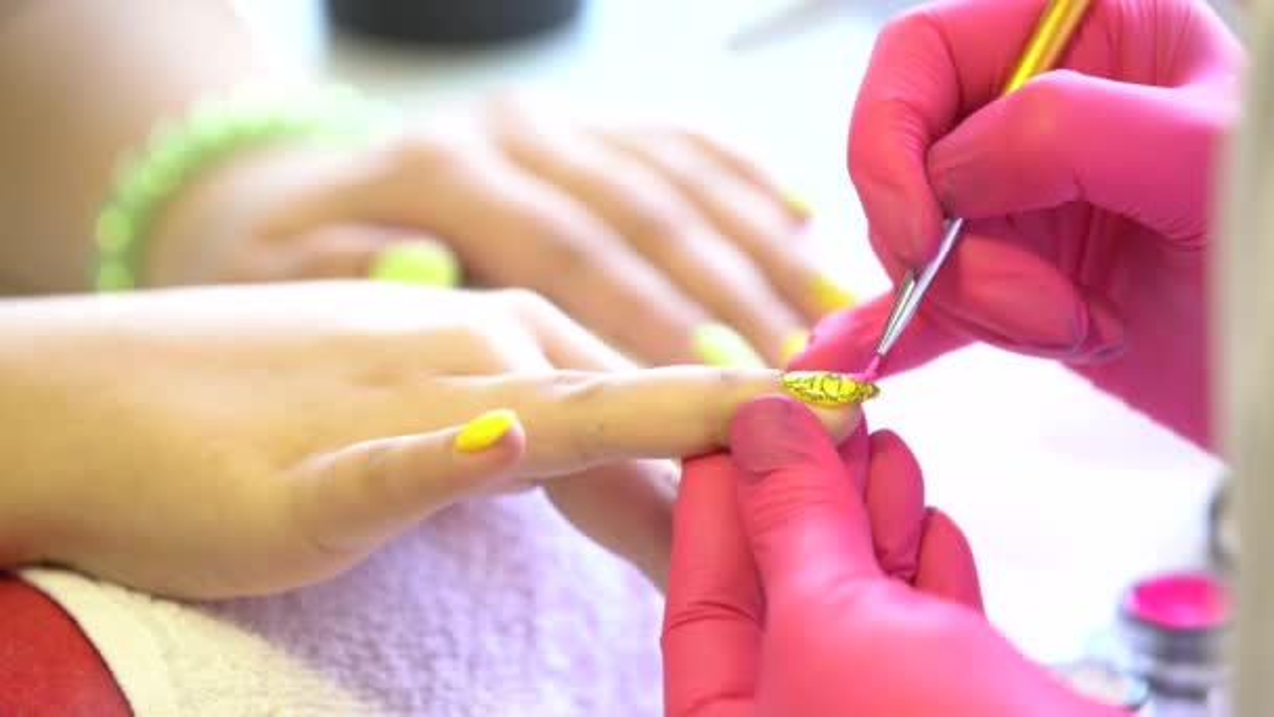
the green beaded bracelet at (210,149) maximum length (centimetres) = 6.3
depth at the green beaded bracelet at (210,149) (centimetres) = 50.7
